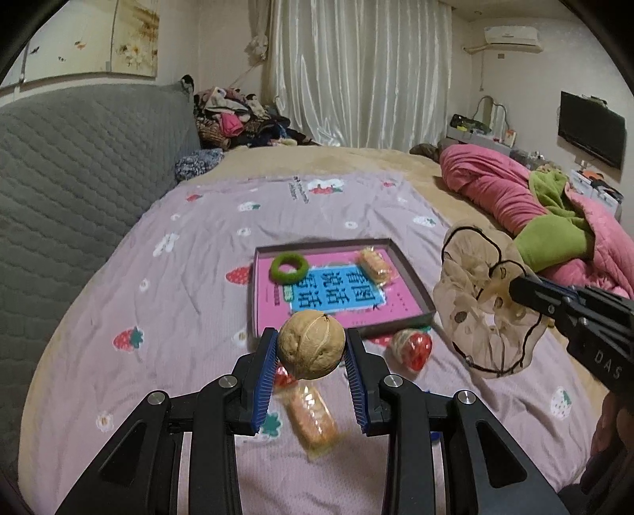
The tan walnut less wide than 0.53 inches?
nope

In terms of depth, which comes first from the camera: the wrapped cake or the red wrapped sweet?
the red wrapped sweet

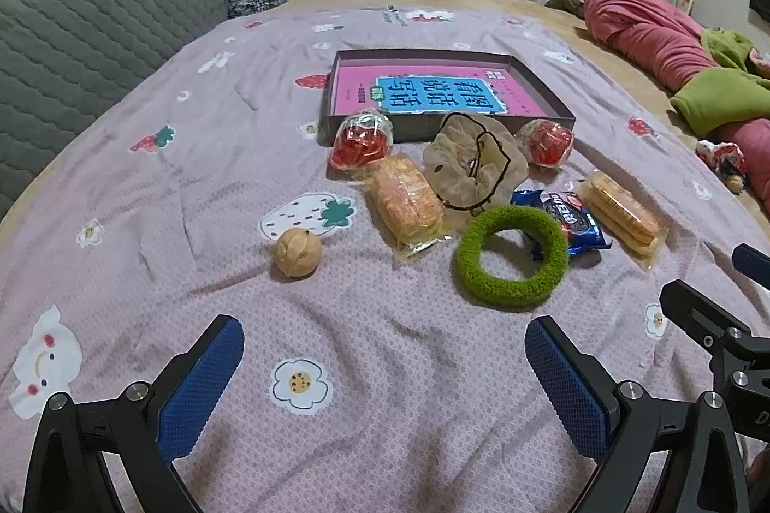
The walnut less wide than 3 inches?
yep

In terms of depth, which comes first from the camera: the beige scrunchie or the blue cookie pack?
the blue cookie pack

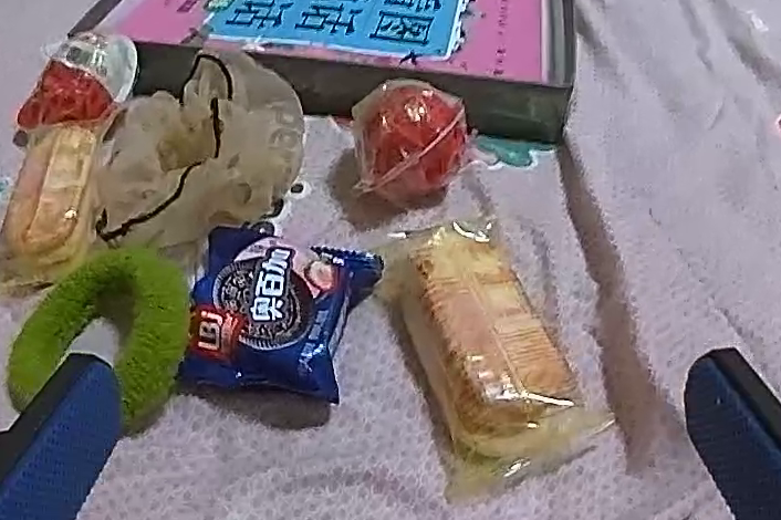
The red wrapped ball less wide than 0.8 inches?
nope

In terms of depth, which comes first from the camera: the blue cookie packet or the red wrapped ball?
the blue cookie packet

